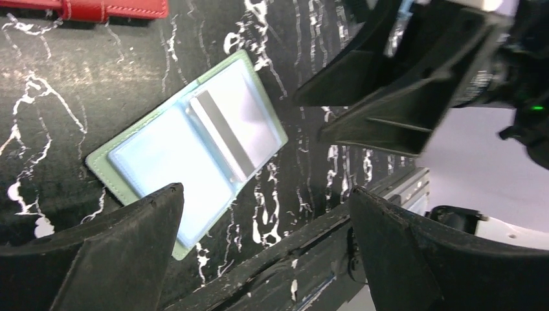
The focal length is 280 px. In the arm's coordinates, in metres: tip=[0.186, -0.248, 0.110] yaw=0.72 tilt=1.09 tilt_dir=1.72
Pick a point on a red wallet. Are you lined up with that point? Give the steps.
Red wallet: pixel (96, 14)
Spot straight below the gripper: (181, 178)
Gap right in the image ≈ -0.058 m
Gap up in the image ≈ 0.100 m
Image right, in the arm's axes = (cos(yaw), sin(yaw)) = (cos(0.72), sin(0.72)) = (0.752, 0.659)
Image up, in the arm's axes = (-sin(yaw), cos(yaw)) = (-0.659, 0.752)
Move = gap right × image right + gap up × image up = -0.058 × (0.752, 0.659) + 0.100 × (-0.659, 0.752) = (-0.110, 0.037) m
Goal = tip + move = (0.186, -0.248) + (-0.110, 0.037) = (0.076, -0.211) m
Length of the move = √((-0.110)² + 0.037²) = 0.116 m
Lined up (within 0.02 m)? 0.116 ≥ 0.02, so no
